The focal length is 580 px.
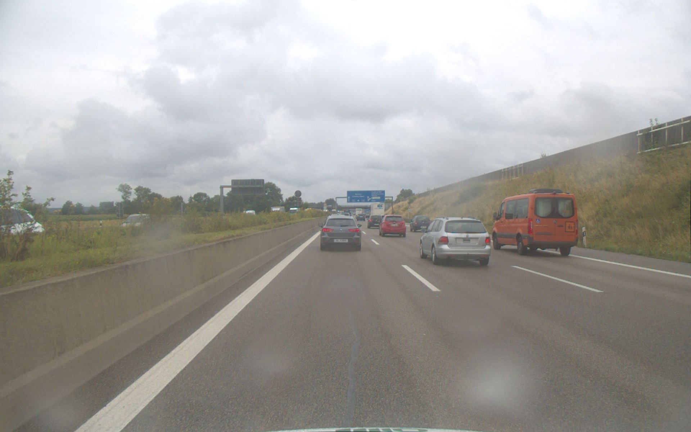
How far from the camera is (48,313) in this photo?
4713 mm

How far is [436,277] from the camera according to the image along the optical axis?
1439 centimetres

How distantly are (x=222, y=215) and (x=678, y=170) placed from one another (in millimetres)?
29614

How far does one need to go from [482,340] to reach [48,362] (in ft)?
15.9

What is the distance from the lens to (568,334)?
7.67 metres

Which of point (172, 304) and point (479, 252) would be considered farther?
point (479, 252)

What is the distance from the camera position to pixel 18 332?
428 cm

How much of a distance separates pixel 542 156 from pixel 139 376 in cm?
7391

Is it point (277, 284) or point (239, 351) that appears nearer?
point (239, 351)

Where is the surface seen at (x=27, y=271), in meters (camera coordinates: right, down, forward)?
(-3.28, 0.57, 5.89)

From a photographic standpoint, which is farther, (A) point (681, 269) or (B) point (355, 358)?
(A) point (681, 269)

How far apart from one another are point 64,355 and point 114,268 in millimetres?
1549

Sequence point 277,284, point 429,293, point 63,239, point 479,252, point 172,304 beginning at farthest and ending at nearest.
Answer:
point 479,252 → point 277,284 → point 429,293 → point 63,239 → point 172,304

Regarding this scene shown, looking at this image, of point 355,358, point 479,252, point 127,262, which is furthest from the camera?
point 479,252

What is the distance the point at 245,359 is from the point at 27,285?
2.21 metres

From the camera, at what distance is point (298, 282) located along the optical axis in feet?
42.9

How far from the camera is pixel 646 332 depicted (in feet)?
25.3

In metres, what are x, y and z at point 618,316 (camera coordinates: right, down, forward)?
(4.12, 1.53, 8.96)

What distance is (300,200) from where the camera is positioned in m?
64.6

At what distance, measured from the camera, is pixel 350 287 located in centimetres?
1213

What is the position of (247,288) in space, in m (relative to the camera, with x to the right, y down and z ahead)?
(-2.11, 1.47, 11.78)

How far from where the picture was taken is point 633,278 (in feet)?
47.8

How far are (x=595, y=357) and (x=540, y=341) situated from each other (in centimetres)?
82
